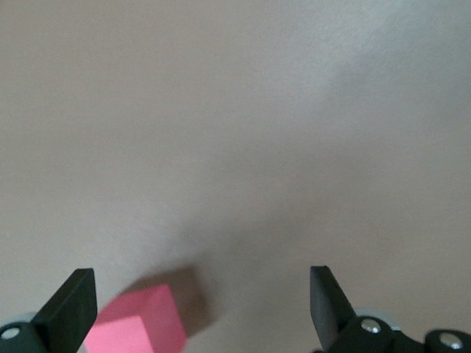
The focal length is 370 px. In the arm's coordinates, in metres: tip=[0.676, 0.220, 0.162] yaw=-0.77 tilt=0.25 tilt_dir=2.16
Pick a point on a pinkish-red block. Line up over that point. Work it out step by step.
Pinkish-red block: pixel (138, 329)
Spot straight below the gripper: (259, 193)
Offset right in the image ≈ -0.091 m
Offset up in the image ≈ -0.104 m
Image right, in the arm's axes = (cos(yaw), sin(yaw)) = (cos(-0.77), sin(-0.77)) = (0.718, -0.696)
Image up, in the arm's axes = (-sin(yaw), cos(yaw)) = (0.696, 0.718)
Move = offset right × image right + offset up × image up = -0.091 × (0.718, -0.696) + (-0.104) × (0.696, 0.718) = (-0.138, -0.011) m
Target = tip + move = (0.676, 0.220) + (-0.138, -0.011) = (0.538, 0.209) m
Length of the move = √((-0.138)² + (-0.011)²) = 0.138 m
Lined up to begin with (within 0.02 m)? 0.138 ≥ 0.02, so no
